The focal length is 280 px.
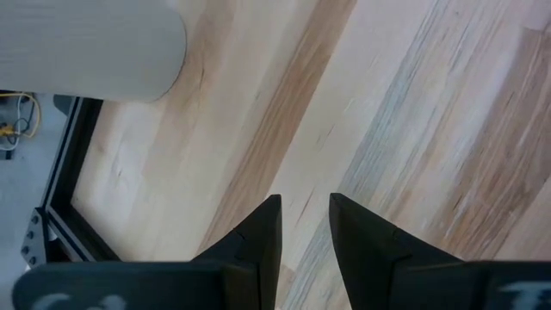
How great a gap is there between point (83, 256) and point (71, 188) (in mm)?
88

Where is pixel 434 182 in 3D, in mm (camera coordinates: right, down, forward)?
(87, 13, 155)

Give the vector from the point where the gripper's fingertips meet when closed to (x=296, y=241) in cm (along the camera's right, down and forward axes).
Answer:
(0.3, 3.8, 8.3)

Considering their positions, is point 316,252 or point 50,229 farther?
point 50,229

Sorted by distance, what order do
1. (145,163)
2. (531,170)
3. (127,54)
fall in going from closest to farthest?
1. (531,170)
2. (127,54)
3. (145,163)

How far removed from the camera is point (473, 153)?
147 millimetres

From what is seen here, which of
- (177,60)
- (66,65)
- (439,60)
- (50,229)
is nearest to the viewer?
(439,60)

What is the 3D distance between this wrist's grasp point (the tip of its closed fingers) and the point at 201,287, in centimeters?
7.7

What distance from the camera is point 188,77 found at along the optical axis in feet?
0.809

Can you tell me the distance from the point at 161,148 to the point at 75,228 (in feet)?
0.452

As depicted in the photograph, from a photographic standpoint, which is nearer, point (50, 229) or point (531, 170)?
point (531, 170)

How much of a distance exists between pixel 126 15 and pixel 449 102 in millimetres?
217

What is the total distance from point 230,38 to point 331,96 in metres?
0.102

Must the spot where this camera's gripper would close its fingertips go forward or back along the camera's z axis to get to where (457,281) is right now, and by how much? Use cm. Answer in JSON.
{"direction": "back", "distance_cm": 7.0}

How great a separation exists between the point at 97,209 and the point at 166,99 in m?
0.151

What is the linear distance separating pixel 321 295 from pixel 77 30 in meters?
0.229

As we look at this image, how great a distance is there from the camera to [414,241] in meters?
0.067

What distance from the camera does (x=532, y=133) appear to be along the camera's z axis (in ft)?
0.447

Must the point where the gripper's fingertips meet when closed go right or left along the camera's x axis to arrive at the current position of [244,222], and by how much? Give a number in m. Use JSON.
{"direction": "left", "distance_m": 0.019}

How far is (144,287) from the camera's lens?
0.117ft

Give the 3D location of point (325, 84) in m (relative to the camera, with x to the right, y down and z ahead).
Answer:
(0.032, -0.049, 0.187)

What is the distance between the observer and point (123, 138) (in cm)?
28.6

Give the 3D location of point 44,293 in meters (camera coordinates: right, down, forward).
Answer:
(-0.031, 0.018, 0.036)

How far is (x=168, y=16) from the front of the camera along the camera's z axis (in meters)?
0.233

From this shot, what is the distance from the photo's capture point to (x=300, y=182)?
0.632 ft

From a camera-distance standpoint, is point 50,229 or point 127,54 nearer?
point 127,54

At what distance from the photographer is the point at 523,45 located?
0.457ft
